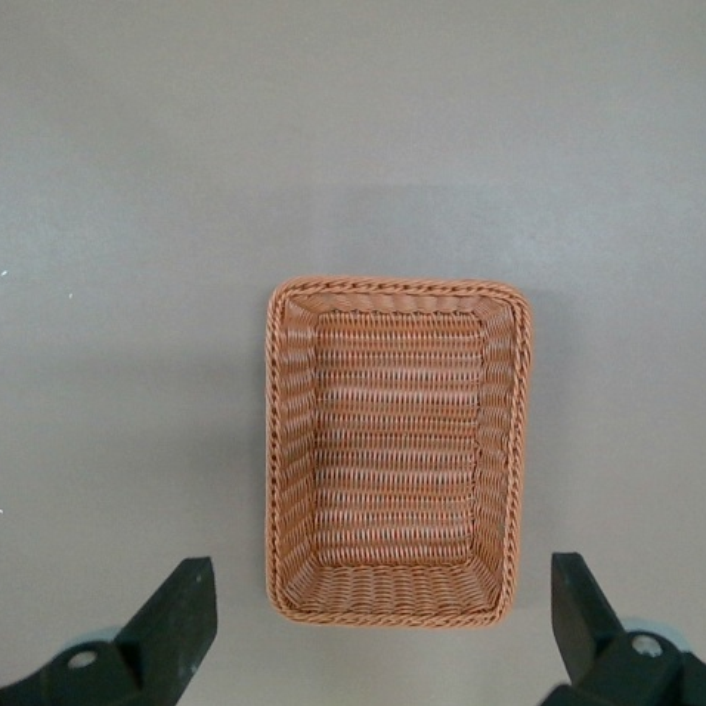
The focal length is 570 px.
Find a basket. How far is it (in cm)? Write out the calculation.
Pixel: (396, 377)
Edges: (389, 625), (400, 279)
Span in the image = √((400 − 389)² + (625 − 279)²) = 346 px
True span ≈ 33.9 cm
Depth = focal length × true span / span in the image = 570 × 33.9 / 346 = 55.8 cm
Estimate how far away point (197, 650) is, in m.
0.137
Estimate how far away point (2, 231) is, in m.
0.568
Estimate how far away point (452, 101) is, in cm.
55.3
